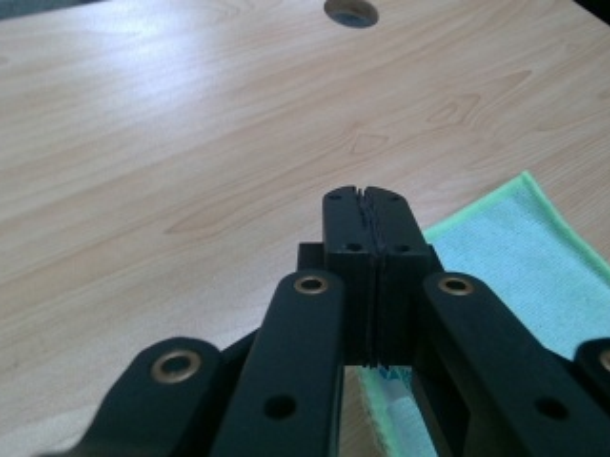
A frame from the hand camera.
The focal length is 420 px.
From where this photo was taken, how far away is the surface at (x=494, y=202)?
Answer: approx. 0.264 metres
Depth reading at the surface at (x=134, y=263)?
Answer: approx. 0.216 metres
How far away does the surface at (x=67, y=288) sit from the point where this was shot?
Answer: approx. 0.206 metres
